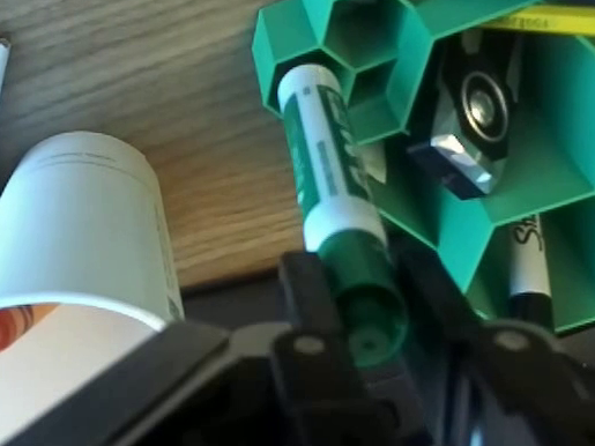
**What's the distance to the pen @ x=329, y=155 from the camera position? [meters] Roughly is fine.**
The depth is 0.20 meters.

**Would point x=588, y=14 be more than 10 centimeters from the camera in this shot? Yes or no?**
Yes.

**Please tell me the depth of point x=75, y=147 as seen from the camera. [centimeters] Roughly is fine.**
30 centimeters from the camera.

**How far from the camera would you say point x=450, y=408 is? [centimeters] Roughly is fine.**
Depth: 15 centimeters.

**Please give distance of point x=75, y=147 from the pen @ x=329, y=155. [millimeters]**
Roughly 131 millimeters in a straight line.

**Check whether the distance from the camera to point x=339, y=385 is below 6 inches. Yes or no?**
Yes.

